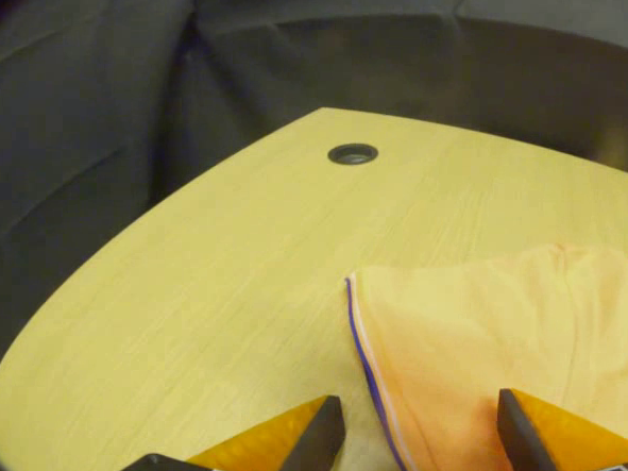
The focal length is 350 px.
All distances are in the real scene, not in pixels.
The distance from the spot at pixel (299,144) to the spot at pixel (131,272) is 27.3 centimetres.
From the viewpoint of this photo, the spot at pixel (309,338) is 19.2 centimetres away.
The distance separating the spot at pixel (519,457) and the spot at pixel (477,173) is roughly 31.8 centimetres.
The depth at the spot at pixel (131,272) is 27.1 centimetres.
